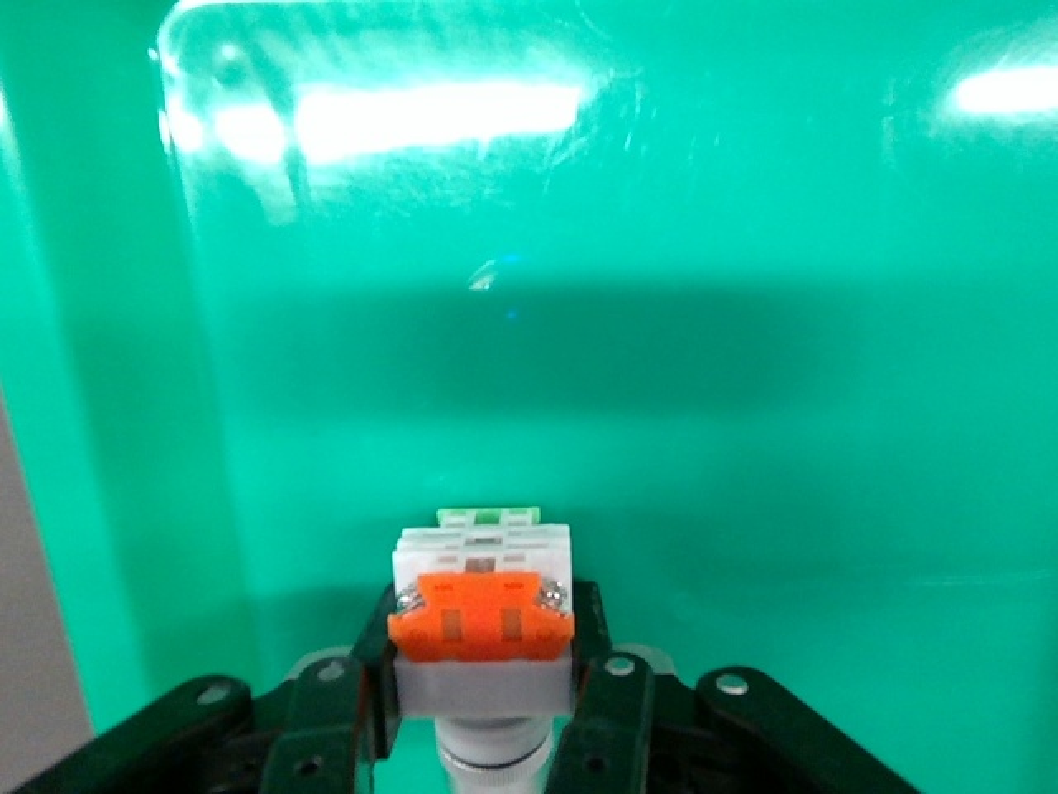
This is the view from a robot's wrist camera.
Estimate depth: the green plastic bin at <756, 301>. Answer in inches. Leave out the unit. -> 5.5
